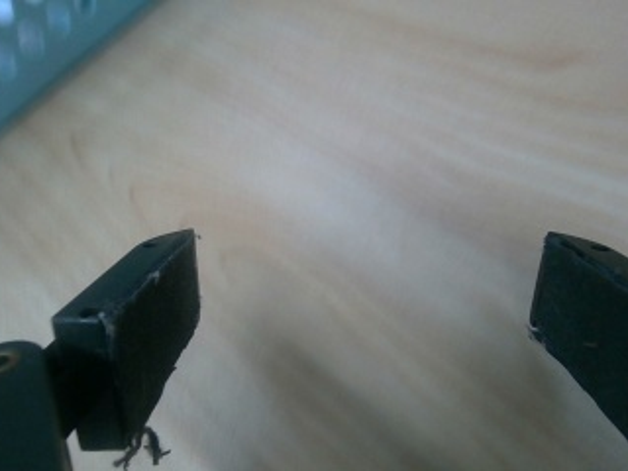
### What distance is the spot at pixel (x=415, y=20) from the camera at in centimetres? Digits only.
17.4

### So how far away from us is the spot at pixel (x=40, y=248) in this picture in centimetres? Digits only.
15.5

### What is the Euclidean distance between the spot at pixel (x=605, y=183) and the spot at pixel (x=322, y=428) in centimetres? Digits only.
10.7

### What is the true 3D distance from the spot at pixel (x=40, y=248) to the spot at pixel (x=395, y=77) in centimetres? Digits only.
14.5

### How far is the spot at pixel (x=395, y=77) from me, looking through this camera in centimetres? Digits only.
16.1

